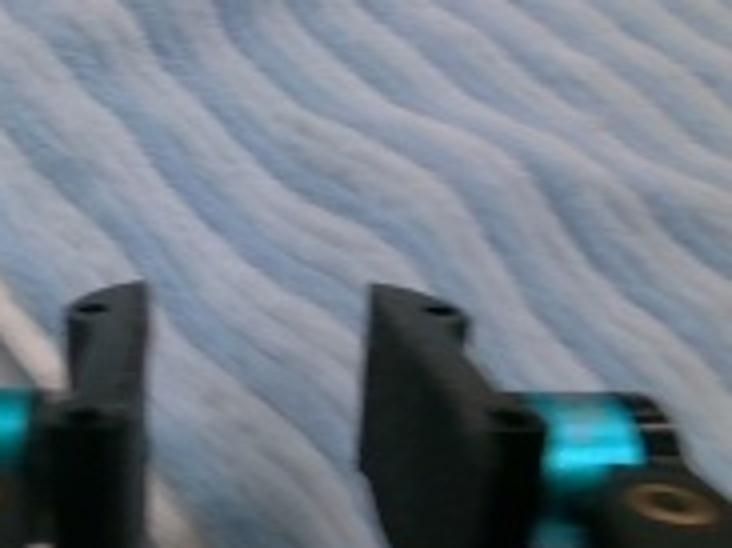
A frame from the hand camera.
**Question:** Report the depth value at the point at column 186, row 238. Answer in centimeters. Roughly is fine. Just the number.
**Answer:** 16

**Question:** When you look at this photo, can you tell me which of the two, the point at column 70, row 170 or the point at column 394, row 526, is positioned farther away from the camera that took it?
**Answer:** point at column 70, row 170

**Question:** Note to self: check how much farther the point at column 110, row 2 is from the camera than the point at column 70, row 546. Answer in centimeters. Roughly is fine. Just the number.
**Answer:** 12

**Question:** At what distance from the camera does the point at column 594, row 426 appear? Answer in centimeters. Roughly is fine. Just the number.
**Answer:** 8

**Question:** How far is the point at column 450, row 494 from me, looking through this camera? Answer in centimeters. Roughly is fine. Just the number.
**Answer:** 8

